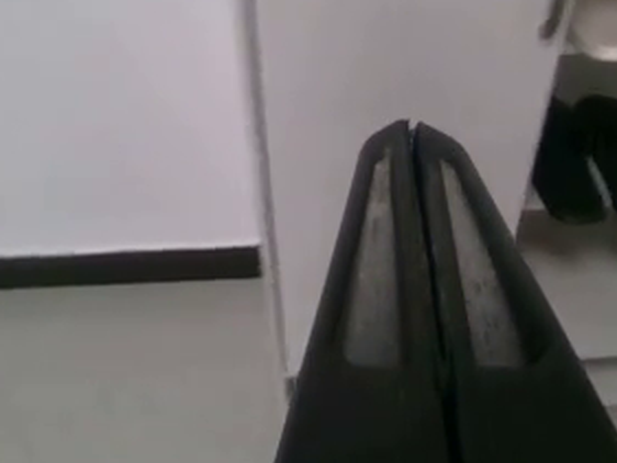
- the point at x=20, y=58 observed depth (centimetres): 80.2
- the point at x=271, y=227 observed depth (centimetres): 62.2
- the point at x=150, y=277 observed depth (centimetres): 105.9
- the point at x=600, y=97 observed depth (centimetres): 81.9
